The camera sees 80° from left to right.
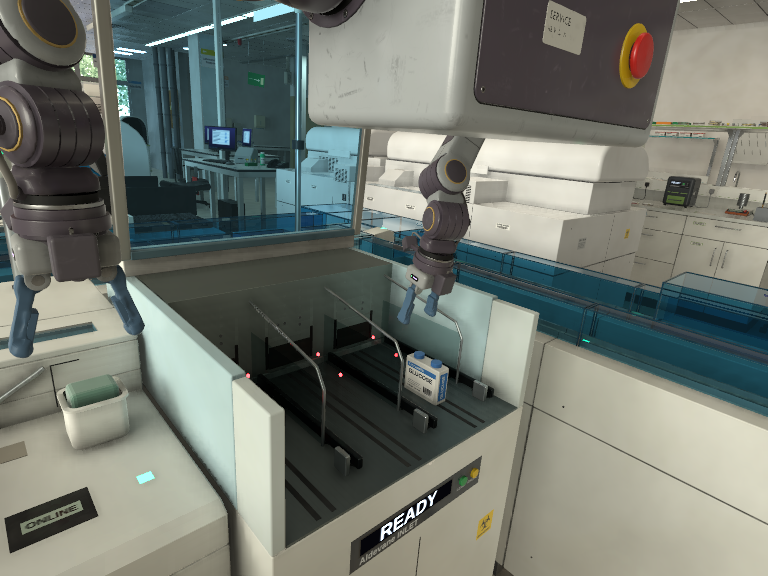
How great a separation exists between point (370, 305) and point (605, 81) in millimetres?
759

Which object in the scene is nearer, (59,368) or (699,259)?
(59,368)

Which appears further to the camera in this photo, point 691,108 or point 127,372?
point 691,108

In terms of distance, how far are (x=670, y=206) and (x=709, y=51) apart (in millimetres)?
3662

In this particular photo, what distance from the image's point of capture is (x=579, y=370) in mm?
1126

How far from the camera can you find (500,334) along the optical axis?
34.64 inches

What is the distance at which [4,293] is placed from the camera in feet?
3.090

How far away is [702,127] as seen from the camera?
3980 millimetres

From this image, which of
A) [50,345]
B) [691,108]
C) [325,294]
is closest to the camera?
[50,345]

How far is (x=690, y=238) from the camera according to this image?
382.6cm

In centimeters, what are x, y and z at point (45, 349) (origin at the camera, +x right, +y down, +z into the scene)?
(-53.5, 9.7, 72.8)

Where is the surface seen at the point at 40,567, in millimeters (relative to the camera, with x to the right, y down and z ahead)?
(-367, 299, 493)

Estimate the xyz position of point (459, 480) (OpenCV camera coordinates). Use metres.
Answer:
(0.131, 0.333, 0.798)

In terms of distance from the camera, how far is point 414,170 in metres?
3.304

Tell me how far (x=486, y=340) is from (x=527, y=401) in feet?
1.450

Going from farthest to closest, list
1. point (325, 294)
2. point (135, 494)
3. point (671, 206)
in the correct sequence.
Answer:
point (671, 206) → point (325, 294) → point (135, 494)

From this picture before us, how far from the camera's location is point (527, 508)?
131.2cm

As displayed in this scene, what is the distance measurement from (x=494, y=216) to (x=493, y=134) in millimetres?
2278

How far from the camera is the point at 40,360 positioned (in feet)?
2.360

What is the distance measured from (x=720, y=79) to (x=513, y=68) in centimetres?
780.4

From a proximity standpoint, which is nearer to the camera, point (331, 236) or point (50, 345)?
point (50, 345)

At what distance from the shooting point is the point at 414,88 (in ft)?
0.912

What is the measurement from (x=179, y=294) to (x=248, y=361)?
184mm
